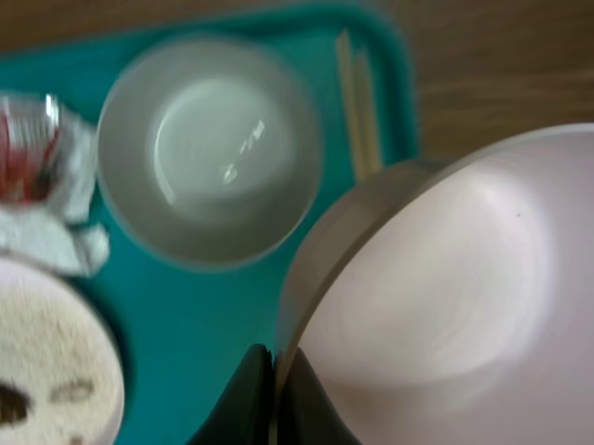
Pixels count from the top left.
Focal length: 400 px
1. The bowl located at column 477, row 284 is it farther from camera than the spot at column 175, row 317? (Y/N)
N.
2. How far away from the viewer does the spot at column 259, row 235 sit? Give it in cm. Leave out the unit.
24.7
3. how far apart the spot at column 259, row 235 and the bowl located at column 477, row 284
Give it in cm. Leave out the unit.
14.3
4. Which is at a greater distance from the camera, the spot at column 213, row 340 or the spot at column 486, row 278?
spot at column 213, row 340
5. What's the camera depth reading for the spot at column 240, row 354? Give it in cm. Leave out the unit.
28.6
6. What depth does the camera see the spot at column 473, row 357 at? Give it in cm. Leave out the unit.
13.7
